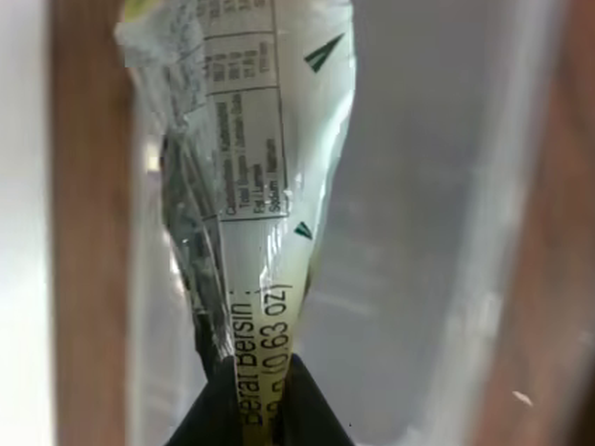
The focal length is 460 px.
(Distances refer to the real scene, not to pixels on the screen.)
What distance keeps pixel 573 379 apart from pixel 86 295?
1.023ft

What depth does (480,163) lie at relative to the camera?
0.226 metres

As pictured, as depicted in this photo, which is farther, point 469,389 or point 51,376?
point 51,376

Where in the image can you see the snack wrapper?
(260, 161)

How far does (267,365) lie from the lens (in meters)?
0.082

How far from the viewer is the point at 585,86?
211 mm

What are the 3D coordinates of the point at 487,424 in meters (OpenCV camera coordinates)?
(0.099, 0.106, 0.247)

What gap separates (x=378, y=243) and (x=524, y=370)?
0.312 ft

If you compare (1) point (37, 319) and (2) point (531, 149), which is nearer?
(2) point (531, 149)

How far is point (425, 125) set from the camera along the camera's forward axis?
232 mm

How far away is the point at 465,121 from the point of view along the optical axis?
8.85 inches

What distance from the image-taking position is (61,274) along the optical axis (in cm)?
34.0

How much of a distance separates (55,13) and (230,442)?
338mm

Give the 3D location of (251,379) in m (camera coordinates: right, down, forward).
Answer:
(-0.008, 0.028, 0.081)

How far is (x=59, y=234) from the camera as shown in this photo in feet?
1.095

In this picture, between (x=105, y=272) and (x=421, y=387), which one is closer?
(x=421, y=387)

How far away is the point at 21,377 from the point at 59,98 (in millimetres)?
216

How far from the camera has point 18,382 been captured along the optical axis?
33.2 centimetres
